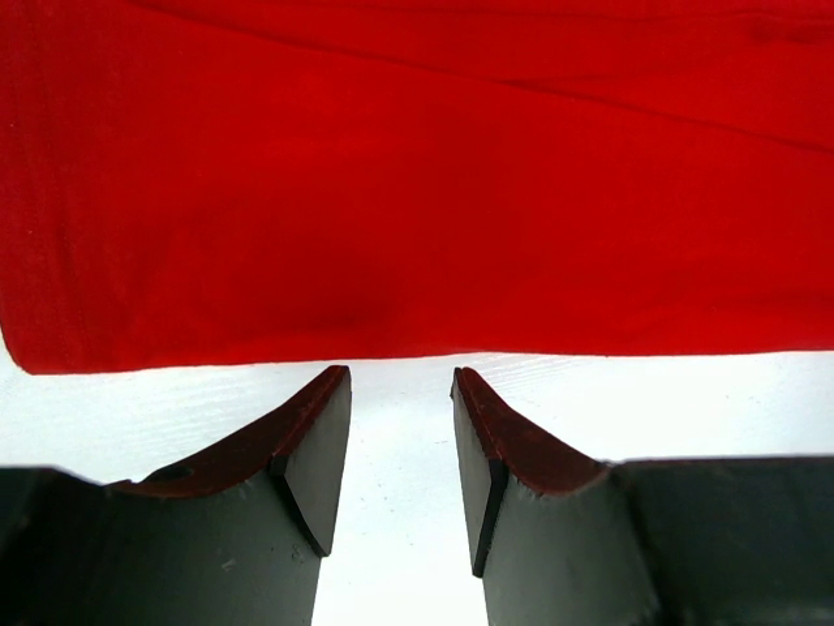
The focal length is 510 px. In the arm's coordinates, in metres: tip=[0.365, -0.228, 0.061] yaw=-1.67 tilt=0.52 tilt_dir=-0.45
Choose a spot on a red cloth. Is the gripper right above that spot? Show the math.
Red cloth: pixel (241, 181)
Spot straight below the gripper: (381, 318)
Offset right in the image ≈ -0.043 m
Offset up in the image ≈ 0.051 m
Image right, in the arm's axes = (cos(yaw), sin(yaw)) = (cos(-1.67), sin(-1.67)) = (-0.099, -0.995)
Image up, in the arm's axes = (-sin(yaw), cos(yaw)) = (0.995, -0.099)
Move = offset right × image right + offset up × image up = -0.043 × (-0.099, -0.995) + 0.051 × (0.995, -0.099) = (0.055, 0.038) m
Goal = tip + move = (0.365, -0.228) + (0.055, 0.038) = (0.420, -0.190) m
Distance to move = √(0.055² + 0.038²) = 0.067 m
Lined up (within 0.02 m)? 0.067 ≥ 0.02, so no
